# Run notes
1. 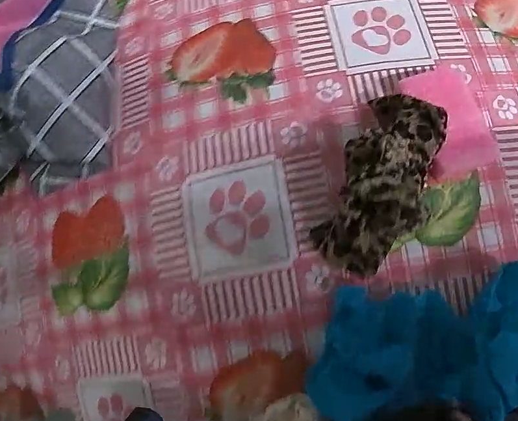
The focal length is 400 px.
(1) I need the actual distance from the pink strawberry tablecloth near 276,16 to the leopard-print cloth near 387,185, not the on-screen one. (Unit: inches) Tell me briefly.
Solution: About 7.7 inches, straight-line.
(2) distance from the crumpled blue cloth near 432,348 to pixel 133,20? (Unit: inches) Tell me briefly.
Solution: Best guess: 14.2 inches.
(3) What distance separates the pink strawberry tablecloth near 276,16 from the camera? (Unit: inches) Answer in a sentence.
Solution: It's about 11.6 inches away.
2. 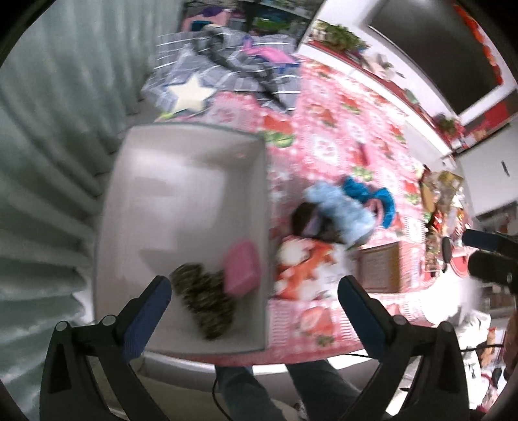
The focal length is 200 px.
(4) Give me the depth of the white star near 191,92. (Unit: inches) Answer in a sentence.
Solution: I'd estimate 13.3 inches.
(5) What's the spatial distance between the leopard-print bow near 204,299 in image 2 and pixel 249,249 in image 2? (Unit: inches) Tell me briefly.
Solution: roughly 3.6 inches
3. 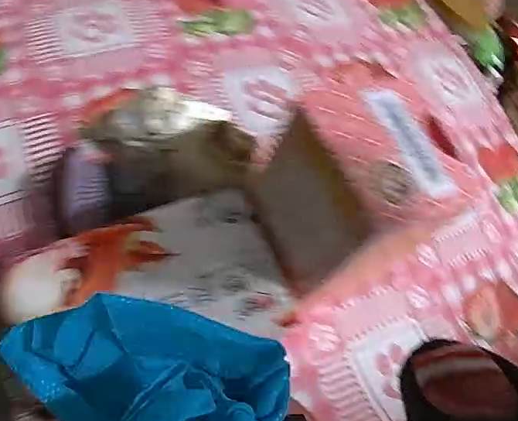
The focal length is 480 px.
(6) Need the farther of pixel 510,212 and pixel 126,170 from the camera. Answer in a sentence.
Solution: It's pixel 510,212.
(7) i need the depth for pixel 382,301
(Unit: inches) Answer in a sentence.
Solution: It's 13.9 inches away.
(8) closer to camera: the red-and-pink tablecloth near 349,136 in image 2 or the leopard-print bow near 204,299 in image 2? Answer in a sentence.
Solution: The leopard-print bow is closest.
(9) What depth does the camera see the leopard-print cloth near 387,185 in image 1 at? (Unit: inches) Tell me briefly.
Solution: Close to 6.7 inches.
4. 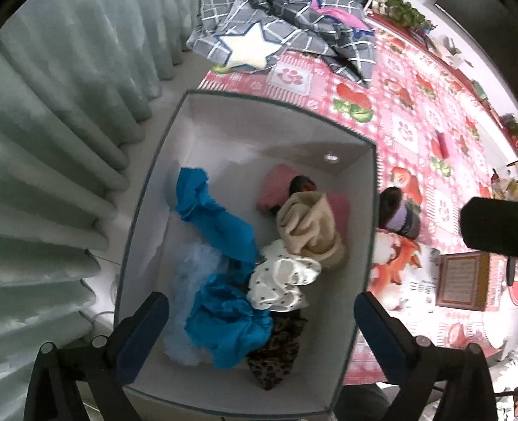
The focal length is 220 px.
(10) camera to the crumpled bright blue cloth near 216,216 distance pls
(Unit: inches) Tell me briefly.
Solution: Estimated at 8.6 inches.
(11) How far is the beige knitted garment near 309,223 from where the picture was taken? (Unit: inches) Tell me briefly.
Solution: 7.9 inches or so.
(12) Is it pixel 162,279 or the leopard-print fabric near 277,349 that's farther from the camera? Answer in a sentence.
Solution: That's pixel 162,279.
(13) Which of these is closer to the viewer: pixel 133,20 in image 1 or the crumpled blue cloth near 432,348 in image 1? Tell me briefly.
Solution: The crumpled blue cloth near 432,348 in image 1, I think.
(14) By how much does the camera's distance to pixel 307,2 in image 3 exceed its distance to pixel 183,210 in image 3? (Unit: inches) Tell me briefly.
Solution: 9.4 inches farther.
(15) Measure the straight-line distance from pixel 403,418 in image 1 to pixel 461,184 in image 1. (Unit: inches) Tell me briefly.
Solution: Close to 6.1 inches.
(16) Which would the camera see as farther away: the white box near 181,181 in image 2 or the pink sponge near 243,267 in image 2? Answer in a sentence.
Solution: My answer is the white box.
